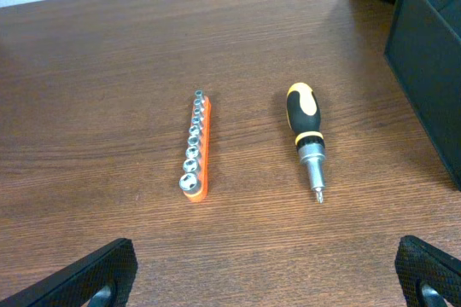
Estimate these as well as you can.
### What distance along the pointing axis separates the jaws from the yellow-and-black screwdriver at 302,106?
17 cm

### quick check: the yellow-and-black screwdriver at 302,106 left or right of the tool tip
Right

